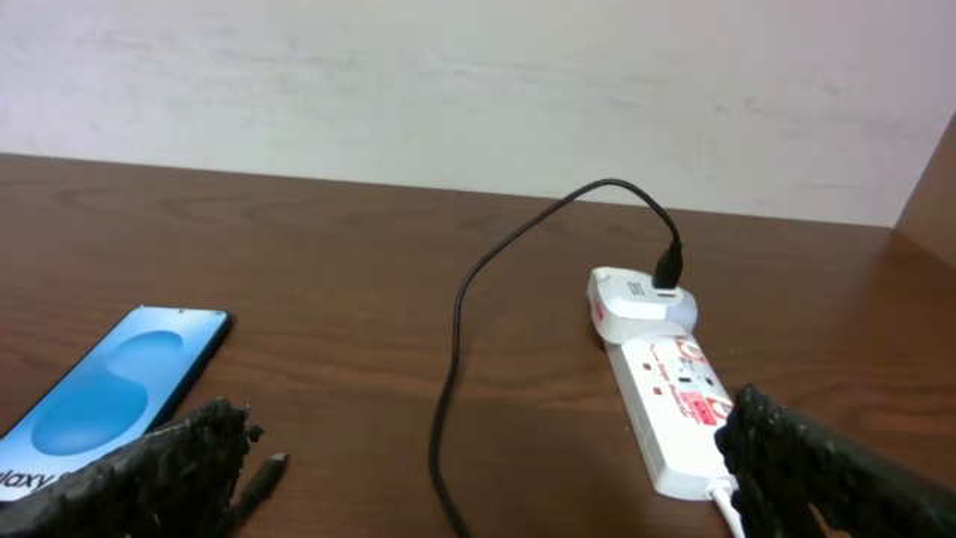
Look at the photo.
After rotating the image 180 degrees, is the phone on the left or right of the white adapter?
right
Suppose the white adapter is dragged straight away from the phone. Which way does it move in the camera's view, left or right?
right
